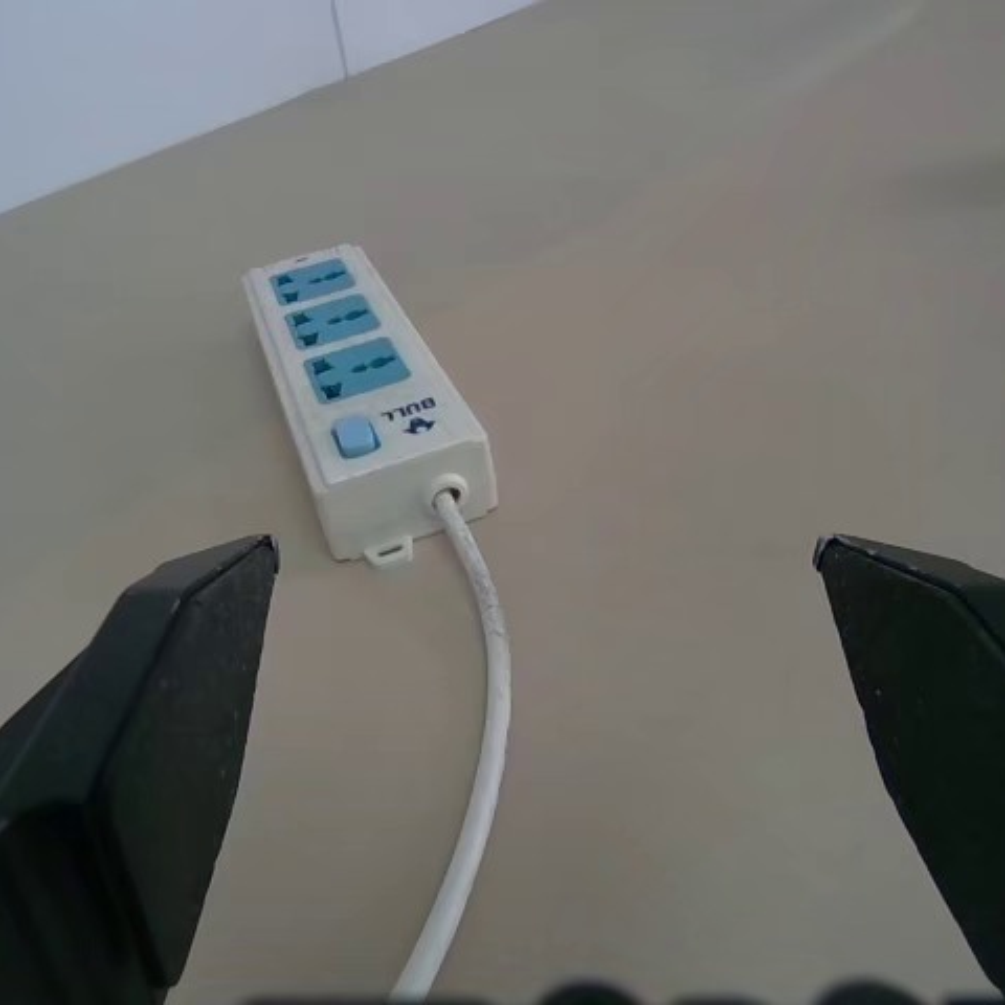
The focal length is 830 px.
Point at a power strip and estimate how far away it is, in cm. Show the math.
Pixel: (388, 434)
Endpoints: (289, 429), (444, 376)
Size in pixels = sqrt((444 - 289)^2 + (429 - 376)^2) = 164 px
Actual size: about 5.4 cm
Distance = focal length * actual size / size in pixels = 830 * 5.4 / 164 = 27.3 cm
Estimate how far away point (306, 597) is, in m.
0.27
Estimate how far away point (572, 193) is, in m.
0.46
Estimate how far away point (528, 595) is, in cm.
25.7
